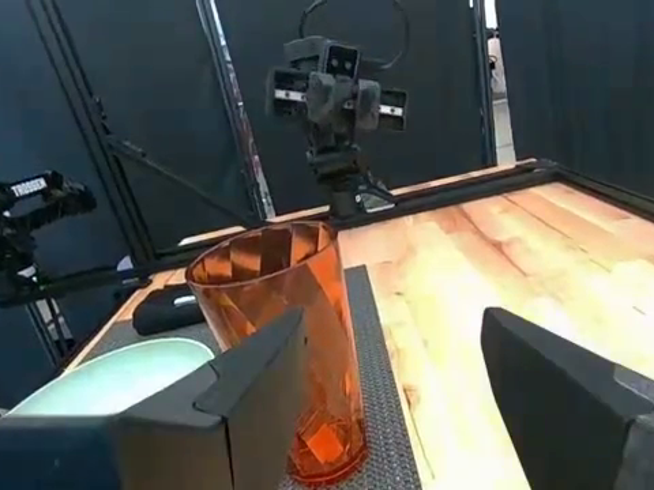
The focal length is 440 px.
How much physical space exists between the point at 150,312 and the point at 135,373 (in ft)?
0.44

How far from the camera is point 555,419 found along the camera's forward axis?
0.237 ft

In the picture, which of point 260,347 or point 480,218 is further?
point 480,218

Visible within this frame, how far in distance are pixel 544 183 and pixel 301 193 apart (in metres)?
0.92

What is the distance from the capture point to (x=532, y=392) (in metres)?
0.08

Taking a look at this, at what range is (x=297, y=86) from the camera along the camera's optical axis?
55.7 centimetres

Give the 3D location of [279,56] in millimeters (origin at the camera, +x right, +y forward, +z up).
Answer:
(-145, 1393, 591)

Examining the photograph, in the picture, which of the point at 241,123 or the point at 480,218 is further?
the point at 241,123

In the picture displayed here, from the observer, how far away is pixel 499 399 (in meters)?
0.09

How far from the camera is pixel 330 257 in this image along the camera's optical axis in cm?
23.9

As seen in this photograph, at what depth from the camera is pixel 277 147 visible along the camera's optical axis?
4.882 feet

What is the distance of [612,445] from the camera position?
0.06 metres

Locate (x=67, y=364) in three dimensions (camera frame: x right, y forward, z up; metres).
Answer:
(-0.314, 0.547, -0.144)

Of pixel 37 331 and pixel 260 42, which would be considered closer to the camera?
pixel 260 42

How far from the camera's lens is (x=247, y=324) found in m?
0.23

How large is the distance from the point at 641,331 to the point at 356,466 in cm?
25.5

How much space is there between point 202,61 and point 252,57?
0.16 m
